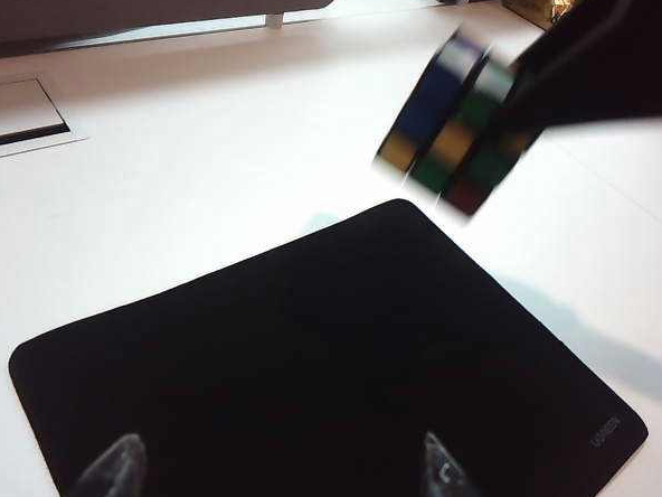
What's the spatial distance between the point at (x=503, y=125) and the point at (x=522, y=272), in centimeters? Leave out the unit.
28.3
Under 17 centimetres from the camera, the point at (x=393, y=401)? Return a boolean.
False
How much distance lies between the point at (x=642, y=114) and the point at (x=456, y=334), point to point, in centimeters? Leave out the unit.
24.4
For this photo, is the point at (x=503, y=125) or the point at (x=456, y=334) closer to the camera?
point at (x=503, y=125)
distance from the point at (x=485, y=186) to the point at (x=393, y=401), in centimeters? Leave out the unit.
17.9
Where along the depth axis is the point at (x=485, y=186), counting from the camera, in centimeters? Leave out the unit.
24.2
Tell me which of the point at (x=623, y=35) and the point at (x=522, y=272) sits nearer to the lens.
point at (x=623, y=35)
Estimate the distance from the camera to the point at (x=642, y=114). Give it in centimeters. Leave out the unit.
19.4
